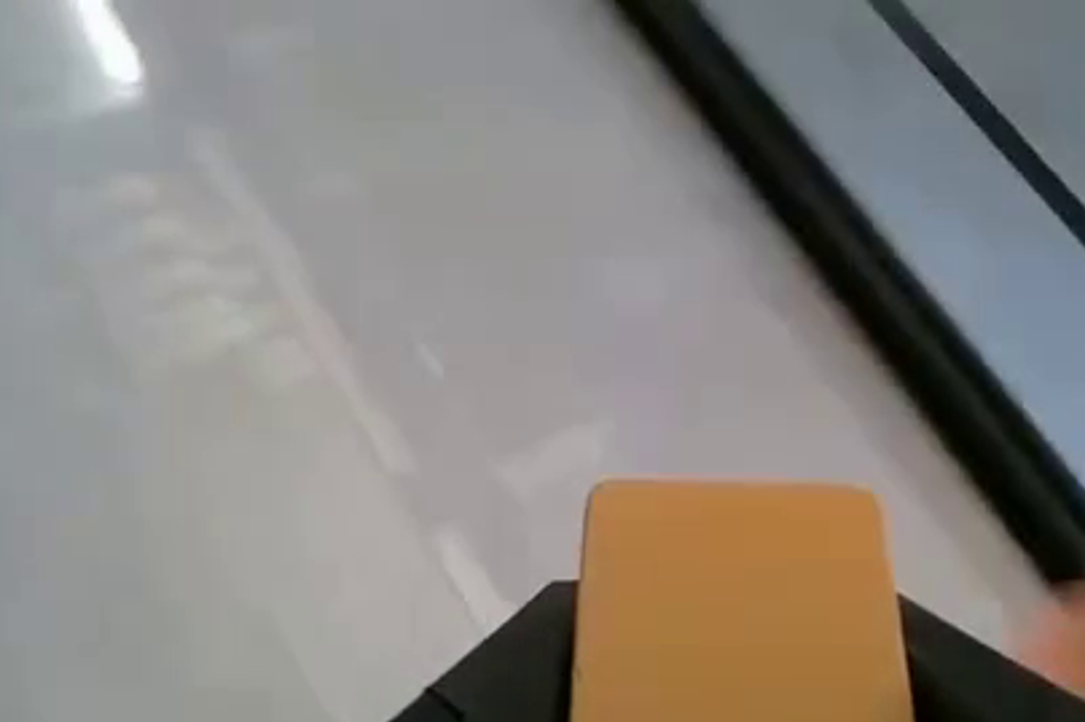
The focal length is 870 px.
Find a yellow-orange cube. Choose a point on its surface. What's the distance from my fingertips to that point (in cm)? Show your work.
Where the fingertips would meet: at (698, 628), depth ≈ 10.9 cm
Yellow-orange cube: at (737, 653), depth ≈ 8.0 cm
Forward = object depth − fingertip depth = 8.0 − 10.9 = -2.9 cm
Right of the fingertips ≈ 0.1 cm
Down from the fingertips ≈ -0.3 cm
Straight-line distance = √(forward² + right² + down²) = √((-2.9)² + 0.1² + (-0.3)²) = 2.9 cm
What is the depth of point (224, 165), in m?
0.295
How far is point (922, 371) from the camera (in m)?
0.315
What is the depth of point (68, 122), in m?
0.288
